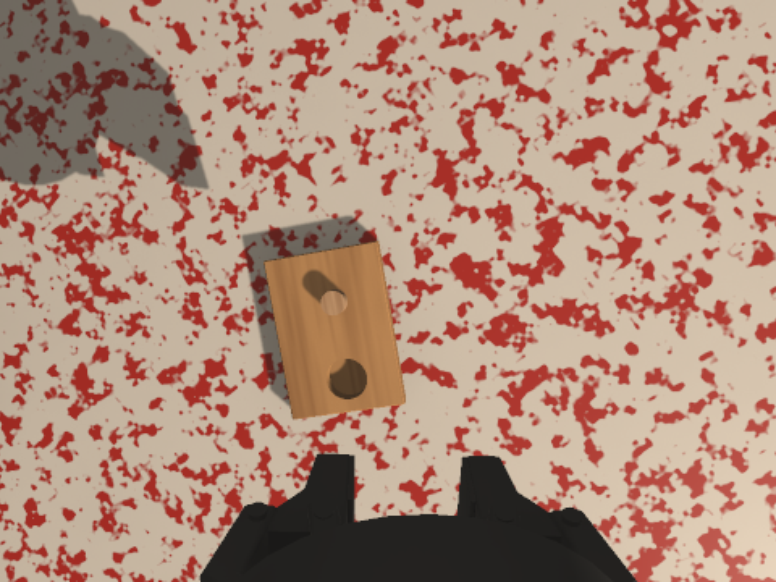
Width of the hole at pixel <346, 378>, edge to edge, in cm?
1.7 cm
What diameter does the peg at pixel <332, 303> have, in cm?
1.0 cm
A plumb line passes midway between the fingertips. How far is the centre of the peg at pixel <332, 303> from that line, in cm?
5.4 cm
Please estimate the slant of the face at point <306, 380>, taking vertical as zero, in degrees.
90°
